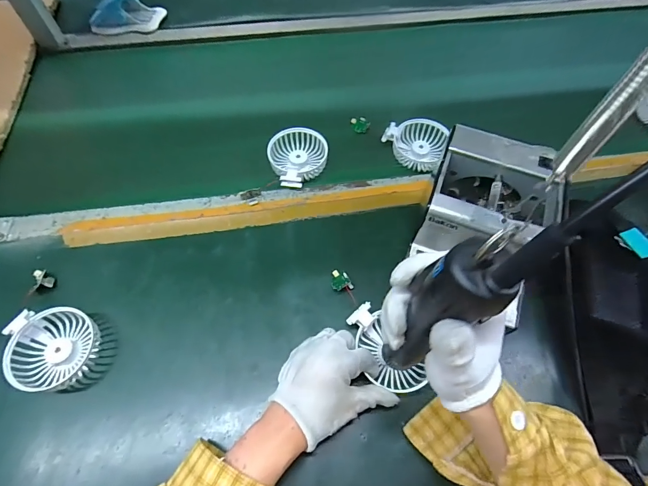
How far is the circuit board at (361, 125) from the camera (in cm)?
59.3
